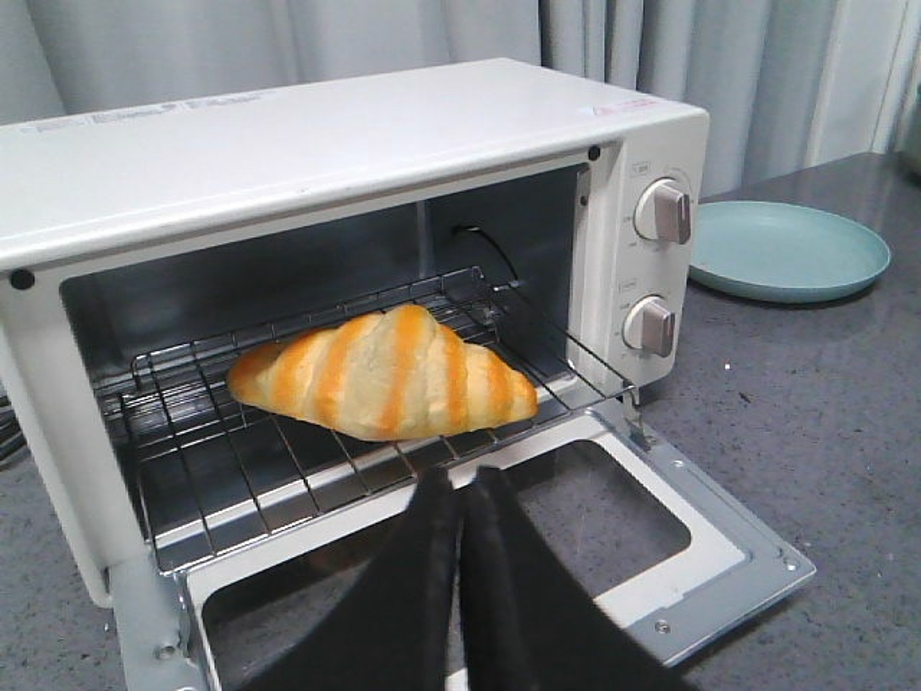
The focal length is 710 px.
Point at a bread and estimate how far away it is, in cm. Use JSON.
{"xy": [382, 377], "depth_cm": 32.1}
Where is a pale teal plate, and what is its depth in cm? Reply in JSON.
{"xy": [759, 251], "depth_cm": 67.3}
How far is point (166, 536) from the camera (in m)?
0.342
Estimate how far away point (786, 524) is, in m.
0.390
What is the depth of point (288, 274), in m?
0.482
